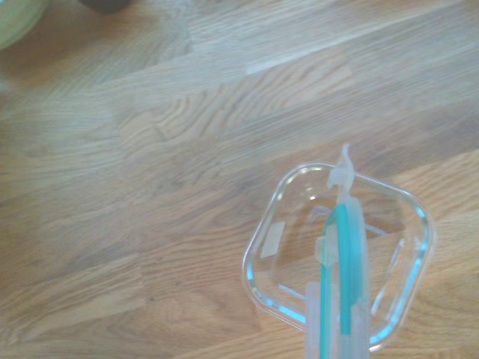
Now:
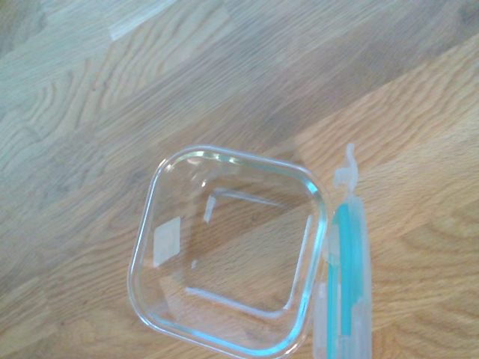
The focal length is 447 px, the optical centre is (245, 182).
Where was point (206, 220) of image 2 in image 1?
[304, 231]
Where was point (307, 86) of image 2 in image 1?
[411, 138]
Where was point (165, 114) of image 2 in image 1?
[281, 138]
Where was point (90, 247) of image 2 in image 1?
[192, 236]
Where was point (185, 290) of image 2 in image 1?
[276, 287]
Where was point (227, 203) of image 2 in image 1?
[325, 220]
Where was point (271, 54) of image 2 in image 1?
[383, 108]
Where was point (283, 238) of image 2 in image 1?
[372, 258]
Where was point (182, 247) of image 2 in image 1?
[279, 250]
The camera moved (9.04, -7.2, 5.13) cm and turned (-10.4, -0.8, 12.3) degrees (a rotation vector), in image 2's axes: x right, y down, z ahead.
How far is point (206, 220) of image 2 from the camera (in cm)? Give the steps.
Match in image 1: (304, 231)
Lens distortion: small
Corrected for the turn = (304, 231) rotated by (10.4, 0.8, -12.3) degrees = (311, 136)
Shift in x = 311 - 206 = 105 px
Pixels from centre = 311 - 245 = 66 px
Depth = (focal length * move right - pixels from centre * move ahead) / shift = (447 * 9.04 - 66 * 5.13) / 105 = (4040.88 - 338.58) / 105 = 3702.3 / 105 = 35.3 cm
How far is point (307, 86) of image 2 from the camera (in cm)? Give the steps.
Match in image 1: (411, 138)
Lens distortion: small
Corrected for the turn = (411, 138) rotated by (10.4, 0.8, -12.3) degrees = (403, 16)
Shift in x = 403 - 307 = 96 px
Pixels from centre = 403 - 245 = 158 px
Depth = (focal length * move right - pixels from centre * move ahead) / shift = (447 * 9.04 - 158 * 5.13) / 96 = (4040.88 - 810.54) / 96 = 3230.34 / 96 = 33.6 cm
